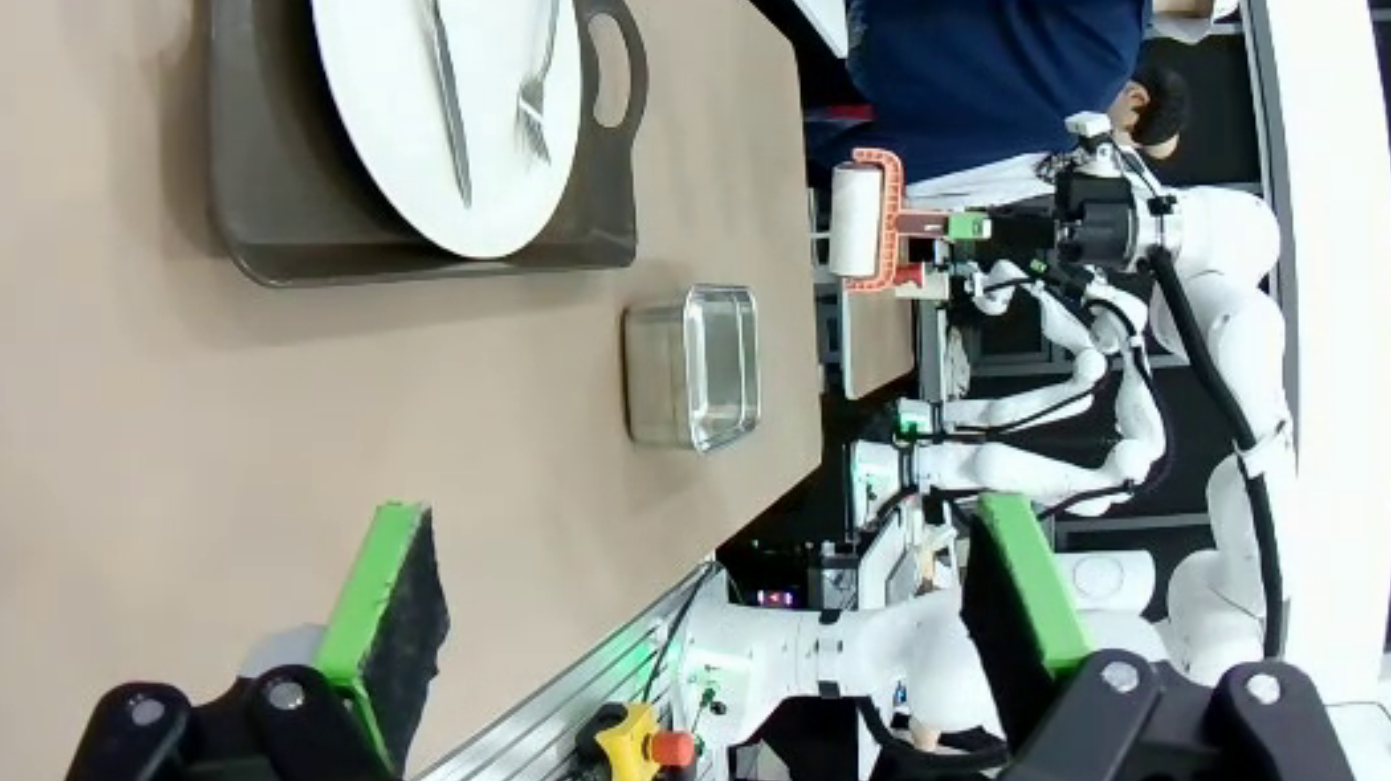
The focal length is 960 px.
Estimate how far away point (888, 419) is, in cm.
254.2
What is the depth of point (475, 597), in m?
0.50
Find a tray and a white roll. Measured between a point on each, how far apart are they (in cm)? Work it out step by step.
Tray: pixel (303, 215), depth ≈ 39.6 cm
White roll: pixel (857, 189), depth ≈ 87.1 cm
Gap in the image plane ≈ 32.4 cm
Depth gap = 87.1 - 39.6 = 47.5 cm
Straight-line distance = √(gap in the image plane² + depth gap²) = √(32.4² + 47.5²) = 57.5 cm
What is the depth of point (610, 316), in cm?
69.6
